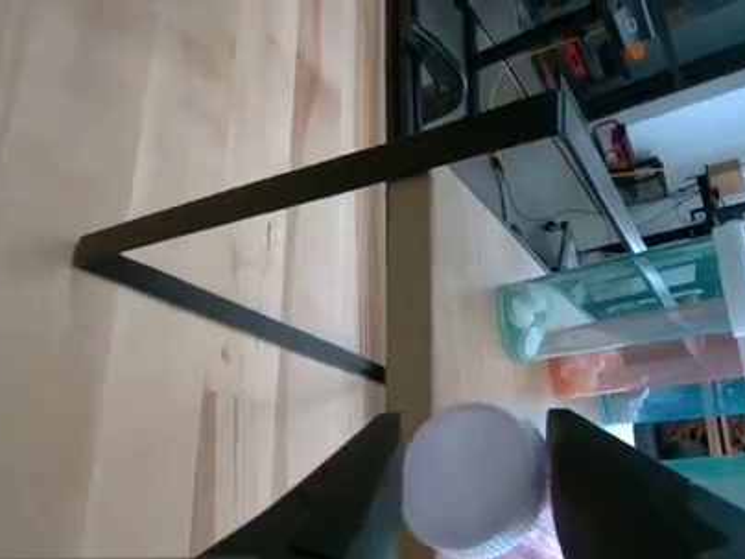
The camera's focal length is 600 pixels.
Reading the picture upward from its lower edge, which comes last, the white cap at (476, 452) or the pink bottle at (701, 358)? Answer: the pink bottle
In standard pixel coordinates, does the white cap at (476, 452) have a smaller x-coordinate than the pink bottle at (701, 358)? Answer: yes
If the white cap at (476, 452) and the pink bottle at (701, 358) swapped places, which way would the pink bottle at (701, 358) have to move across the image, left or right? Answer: left
